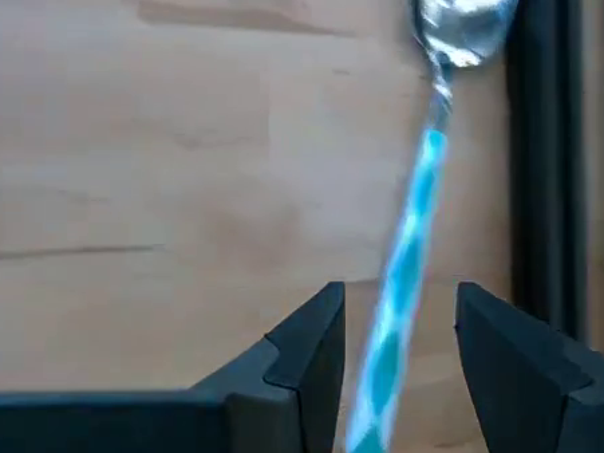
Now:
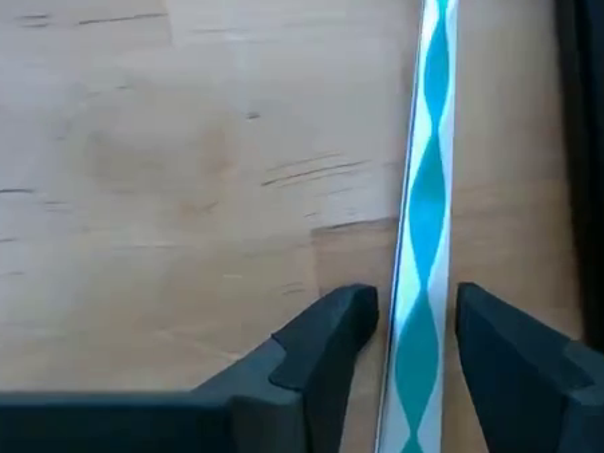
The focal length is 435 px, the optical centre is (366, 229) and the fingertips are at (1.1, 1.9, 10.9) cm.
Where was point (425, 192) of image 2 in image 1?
[406, 258]
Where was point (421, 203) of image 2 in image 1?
[402, 263]
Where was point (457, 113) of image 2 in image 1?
[439, 215]
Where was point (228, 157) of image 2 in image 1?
[293, 232]
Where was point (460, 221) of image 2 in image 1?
[431, 284]
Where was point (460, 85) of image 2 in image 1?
[443, 197]
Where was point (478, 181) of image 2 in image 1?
[449, 260]
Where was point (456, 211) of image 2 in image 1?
[429, 276]
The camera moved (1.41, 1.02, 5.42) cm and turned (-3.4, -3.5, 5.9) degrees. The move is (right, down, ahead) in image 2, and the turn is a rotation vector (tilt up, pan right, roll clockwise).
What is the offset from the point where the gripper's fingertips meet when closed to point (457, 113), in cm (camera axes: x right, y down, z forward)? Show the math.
Match in image 1: (439, 215)
Lens distortion: small
Without the rotation = (439, 215) rotated by (3.4, 3.5, -5.9) degrees = (464, 180)
Shift in y = 180 - 113 = 67 px
Pixels from centre = 180 - 229 = -49 px
Depth = (focal length × move down - pixels from centre × move ahead) / shift = (435 × 1.02 - (-49) × 5.42) / 67 = (443.7 - (-265.58)) / 67 = 709.28 / 67 = 10.6 cm
Right of the camera = (x - centre x) × depth / focal length = (457 - 366) × 10.6 / 435 = 2.2 cm
Down from the camera = (y - centre y) × depth / focal length = (113 - 229) × 10.6 / 435 = -2.8 cm
From the fingertips = (right, down, depth) - fingertips = (2.2, -2.8, 10.6) - (1.1, 1.9, 10.9) = (1.1, -4.7, -0.3) cm
Between the fingers? no
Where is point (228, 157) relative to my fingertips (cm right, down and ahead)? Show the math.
Match in image 1: (293, 232)
Lens distortion: small
Without the rotation = (293, 232) rotated by (3.4, 3.5, -5.9) degrees = (319, 212)
Shift in x = 319 - 228 = 91 px
Pixels from centre = 319 - 366 = -47 px
Depth = (focal length × move right - pixels from centre × move ahead) / shift = (435 × 1.41 - (-47) × 5.42) / 91 = (613.35 - (-254.74)) / 91 = 868.09 / 91 = 9.5 cm
Right of the camera = (x - centre x) × depth / focal length = (228 - 366) × 9.5 / 435 = -3.0 cm
Down from the camera = (y - centre y) × depth / focal length = (157 - 229) × 9.5 / 435 = -1.6 cm
From the fingertips = (right, down, depth) - fingertips = (-3.0, -1.6, 9.5) - (1.1, 1.9, 10.9) = (-4.1, -3.5, -1.4) cm
Between the fingers? no
